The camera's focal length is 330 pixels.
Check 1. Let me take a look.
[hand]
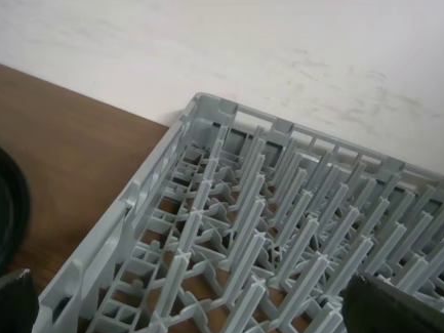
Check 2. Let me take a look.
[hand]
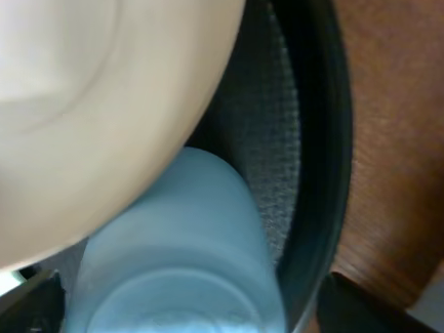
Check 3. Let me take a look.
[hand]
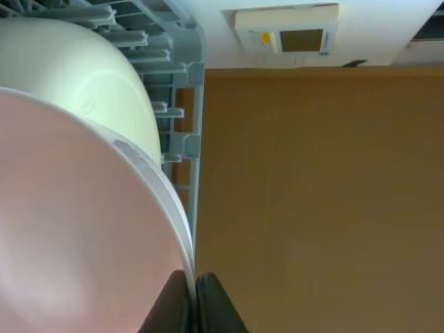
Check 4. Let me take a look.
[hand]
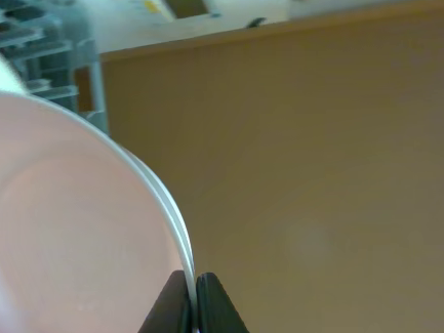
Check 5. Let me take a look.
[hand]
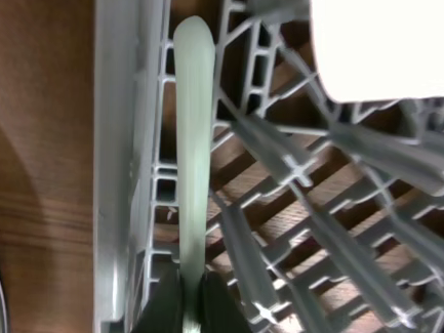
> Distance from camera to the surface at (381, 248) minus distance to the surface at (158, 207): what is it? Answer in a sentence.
The depth gap between the surface at (158, 207) and the farther surface at (381, 248) is 3.5cm.
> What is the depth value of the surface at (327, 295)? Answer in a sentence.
Measured from the camera, the surface at (327, 295) is 24.1cm away.
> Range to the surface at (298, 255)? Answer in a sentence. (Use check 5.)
The surface at (298, 255) has a depth from the camera of 22.8cm.
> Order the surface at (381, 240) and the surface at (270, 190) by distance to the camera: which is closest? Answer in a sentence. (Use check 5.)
In the depth comparison of the surface at (381, 240) and the surface at (270, 190), the closer one is the surface at (270, 190).
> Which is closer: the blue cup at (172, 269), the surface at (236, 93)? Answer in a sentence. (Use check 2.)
When the blue cup at (172, 269) and the surface at (236, 93) are compared by distance to the camera, the closer is the blue cup at (172, 269).
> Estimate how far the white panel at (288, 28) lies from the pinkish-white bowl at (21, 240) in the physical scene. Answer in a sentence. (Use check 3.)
From the pinkish-white bowl at (21, 240) to the white panel at (288, 28) it is 38.9cm.
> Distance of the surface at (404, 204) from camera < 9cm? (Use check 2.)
no
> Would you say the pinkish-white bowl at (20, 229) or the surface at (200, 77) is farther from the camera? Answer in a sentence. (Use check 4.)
Of the pinkish-white bowl at (20, 229) and the surface at (200, 77), the camera is farther from the surface at (200, 77).
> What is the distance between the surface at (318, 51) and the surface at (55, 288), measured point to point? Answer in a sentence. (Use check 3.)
Taking depth into account, the surface at (318, 51) and the surface at (55, 288) are 46.8cm apart.
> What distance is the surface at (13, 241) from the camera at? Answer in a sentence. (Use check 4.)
In camera coordinates, the surface at (13, 241) has a depth of 13.4cm.
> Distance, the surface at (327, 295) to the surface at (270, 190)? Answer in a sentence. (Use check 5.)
The surface at (270, 190) lies at a distance from the surface at (327, 295) of about 10.8cm.
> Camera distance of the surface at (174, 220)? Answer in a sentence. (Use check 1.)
Measured from the camera, the surface at (174, 220) is 37.5cm away.
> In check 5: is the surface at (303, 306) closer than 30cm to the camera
yes
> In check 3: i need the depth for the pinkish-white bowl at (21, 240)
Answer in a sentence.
Looking through the camera, the pinkish-white bowl at (21, 240) is about 13.4cm away.
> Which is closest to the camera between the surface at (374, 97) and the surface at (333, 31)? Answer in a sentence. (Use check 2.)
Looking at the surface at (374, 97) and the surface at (333, 31), the camera sits closer to the surface at (333, 31).
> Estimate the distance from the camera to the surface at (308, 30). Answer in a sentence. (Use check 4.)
Measured from the camera, the surface at (308, 30) is 62.3cm away.
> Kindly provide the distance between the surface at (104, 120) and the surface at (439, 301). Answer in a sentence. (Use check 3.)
The straight-line distance between the surface at (104, 120) and the surface at (439, 301) is 62.9cm.
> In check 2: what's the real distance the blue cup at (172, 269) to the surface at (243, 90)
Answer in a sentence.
The distance from the blue cup at (172, 269) to the surface at (243, 90) is 10.0cm.
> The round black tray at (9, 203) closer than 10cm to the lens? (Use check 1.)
no
